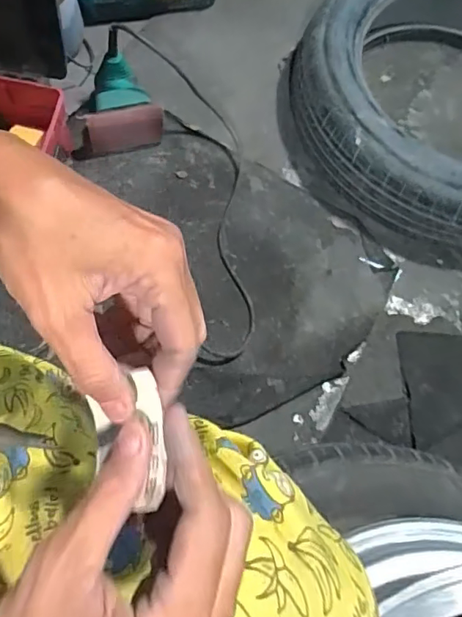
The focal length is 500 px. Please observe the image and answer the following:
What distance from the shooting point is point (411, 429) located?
772 mm

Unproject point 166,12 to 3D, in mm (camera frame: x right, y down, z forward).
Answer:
(-124, -596, 905)

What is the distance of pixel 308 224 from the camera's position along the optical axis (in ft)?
2.74

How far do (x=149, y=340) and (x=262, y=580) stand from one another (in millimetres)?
140

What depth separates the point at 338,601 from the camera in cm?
31.1

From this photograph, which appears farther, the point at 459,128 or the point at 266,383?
the point at 459,128

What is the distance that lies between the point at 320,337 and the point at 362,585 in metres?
0.48

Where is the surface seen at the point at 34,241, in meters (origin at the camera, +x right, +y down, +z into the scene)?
(-0.084, -0.029, 0.202)

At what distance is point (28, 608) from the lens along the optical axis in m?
0.20

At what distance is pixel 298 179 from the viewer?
84.7cm

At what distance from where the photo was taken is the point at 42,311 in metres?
0.21

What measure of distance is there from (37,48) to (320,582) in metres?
0.63

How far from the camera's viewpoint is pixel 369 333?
0.80 meters

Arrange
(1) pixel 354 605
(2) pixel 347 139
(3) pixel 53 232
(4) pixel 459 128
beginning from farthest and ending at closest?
(4) pixel 459 128 > (2) pixel 347 139 > (1) pixel 354 605 > (3) pixel 53 232

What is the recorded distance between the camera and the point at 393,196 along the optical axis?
2.410ft

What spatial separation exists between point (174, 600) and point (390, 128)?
67.4cm

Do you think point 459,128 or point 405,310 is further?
point 459,128

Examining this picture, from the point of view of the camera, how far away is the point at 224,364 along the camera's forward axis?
760 mm

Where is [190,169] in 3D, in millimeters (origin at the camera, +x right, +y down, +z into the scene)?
(-69, -239, 819)

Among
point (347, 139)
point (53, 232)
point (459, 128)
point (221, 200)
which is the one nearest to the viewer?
point (53, 232)

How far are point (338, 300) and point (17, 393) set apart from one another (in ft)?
1.85

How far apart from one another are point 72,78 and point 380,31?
58.5 cm

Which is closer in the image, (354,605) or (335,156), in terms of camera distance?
(354,605)
